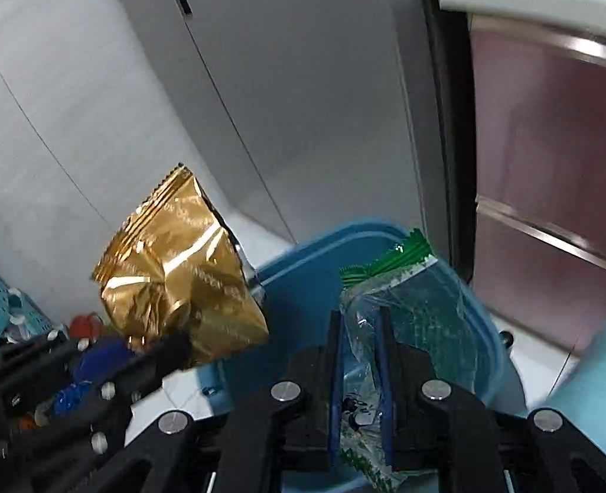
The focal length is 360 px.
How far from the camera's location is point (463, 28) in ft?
1.285

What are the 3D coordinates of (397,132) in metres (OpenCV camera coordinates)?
(0.125, -0.153, 0.459)

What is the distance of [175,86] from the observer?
922mm

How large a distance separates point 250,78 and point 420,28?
1.151ft

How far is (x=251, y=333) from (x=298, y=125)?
51.5 centimetres

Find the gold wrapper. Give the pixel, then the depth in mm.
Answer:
(176, 279), 159 mm

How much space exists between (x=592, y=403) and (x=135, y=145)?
126.4 centimetres

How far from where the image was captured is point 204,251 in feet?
0.530

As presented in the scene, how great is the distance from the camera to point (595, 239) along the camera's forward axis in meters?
0.406

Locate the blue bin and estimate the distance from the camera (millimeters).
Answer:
(306, 297), 327 millimeters

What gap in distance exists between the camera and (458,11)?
0.371m

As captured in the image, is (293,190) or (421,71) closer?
(421,71)

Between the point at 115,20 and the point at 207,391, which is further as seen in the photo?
the point at 115,20

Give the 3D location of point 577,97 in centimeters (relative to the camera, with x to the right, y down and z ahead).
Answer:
(30.1, -16.8, 29.3)

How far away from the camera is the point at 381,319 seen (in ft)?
0.357

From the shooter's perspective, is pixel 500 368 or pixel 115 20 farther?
pixel 115 20

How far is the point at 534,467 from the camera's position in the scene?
51 mm

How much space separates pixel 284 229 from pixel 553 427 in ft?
3.585

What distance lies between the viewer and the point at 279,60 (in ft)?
1.690
